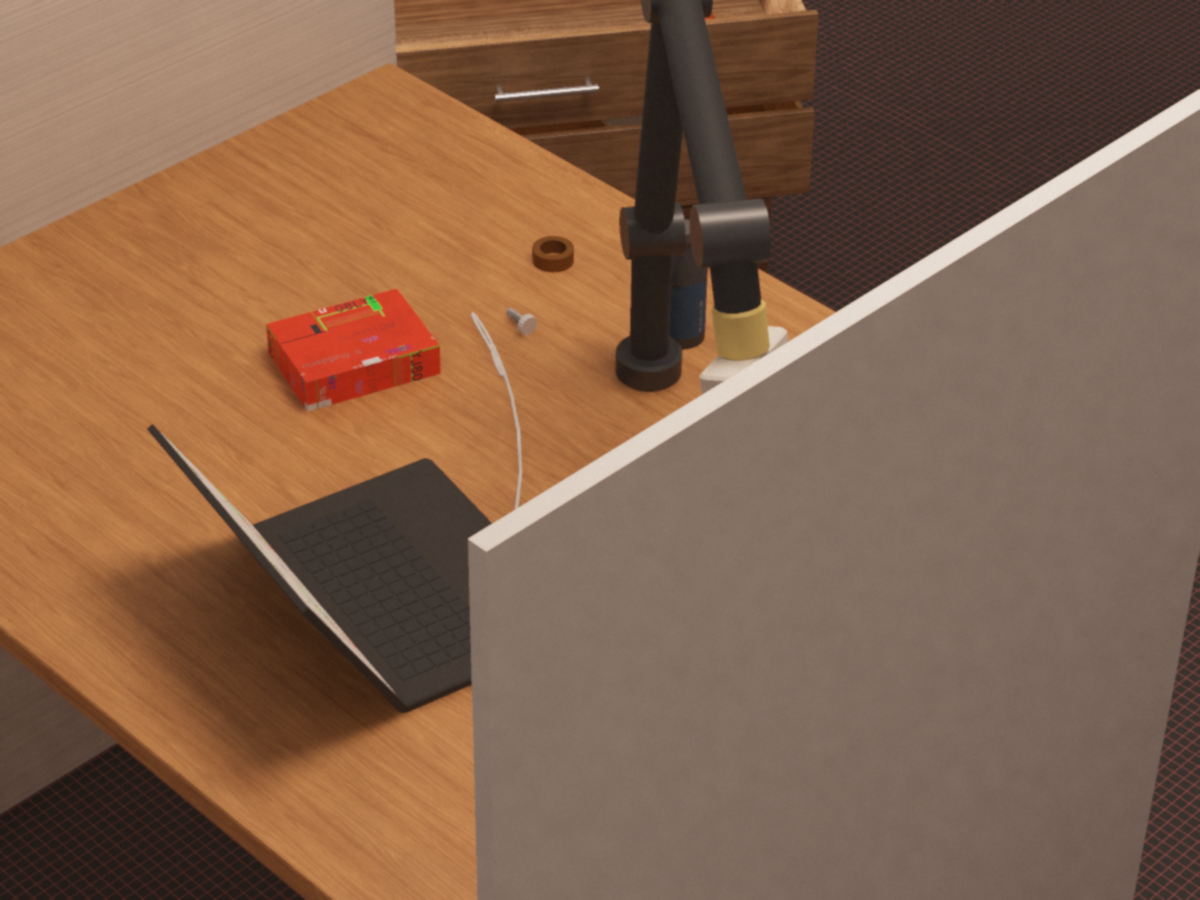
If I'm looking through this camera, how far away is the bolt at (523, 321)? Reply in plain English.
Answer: Maybe 10.5 feet.
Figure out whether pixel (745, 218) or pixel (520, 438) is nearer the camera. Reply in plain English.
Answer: Pixel (745, 218) is nearer the lens.
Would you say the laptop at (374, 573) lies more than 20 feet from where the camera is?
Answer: No.
